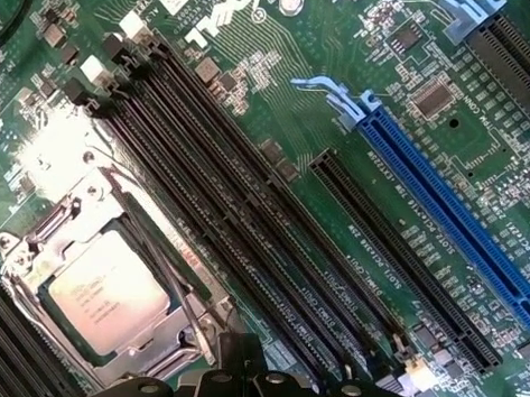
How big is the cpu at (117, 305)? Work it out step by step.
Real span ≈ 3.8 cm
Edge pixels: (77, 259), (140, 331)
Span in pixels = √((140 - 77)² + (331 - 259)²) = 96 px
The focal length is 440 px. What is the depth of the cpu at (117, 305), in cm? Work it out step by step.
Depth = focal length · real span / span in pixels = 440 · 3.8 / 96 = 17.4 cm
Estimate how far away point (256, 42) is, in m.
0.154
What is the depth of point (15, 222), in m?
0.191
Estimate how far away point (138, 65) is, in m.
0.151
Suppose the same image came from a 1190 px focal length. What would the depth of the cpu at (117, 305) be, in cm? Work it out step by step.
Depth = focal length · real span / span in pixels = 1190 · 3.8 / 96 = 47.1 cm
